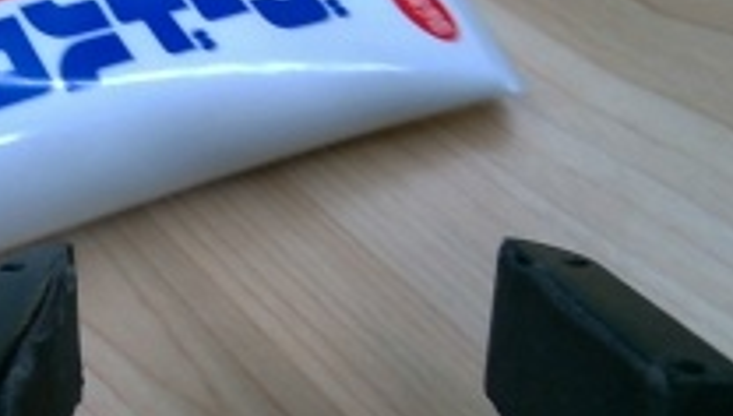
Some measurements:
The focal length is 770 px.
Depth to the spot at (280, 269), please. 13.4 cm
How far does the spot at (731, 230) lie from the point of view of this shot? 13.8 cm
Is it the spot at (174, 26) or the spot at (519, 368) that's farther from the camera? the spot at (174, 26)
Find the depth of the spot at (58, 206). 12.6 cm
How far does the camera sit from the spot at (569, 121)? 14.5 cm
